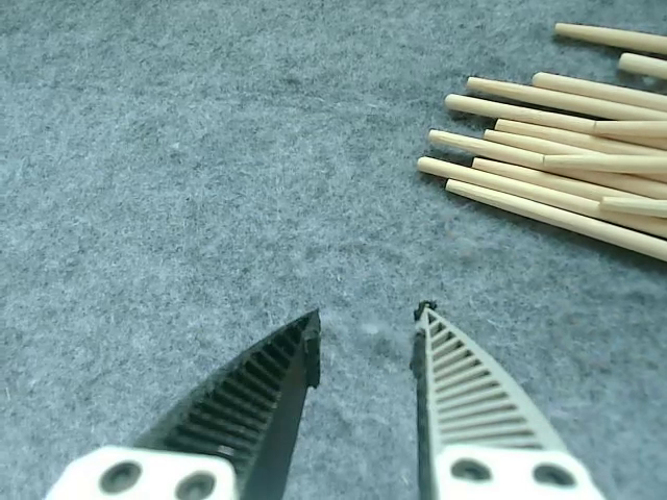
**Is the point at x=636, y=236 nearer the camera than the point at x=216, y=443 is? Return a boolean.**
false

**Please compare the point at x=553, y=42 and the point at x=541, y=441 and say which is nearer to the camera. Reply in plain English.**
I'd say the point at x=541, y=441.

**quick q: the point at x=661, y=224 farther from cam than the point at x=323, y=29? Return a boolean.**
false

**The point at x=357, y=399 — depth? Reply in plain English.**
15.6 cm, roughly.

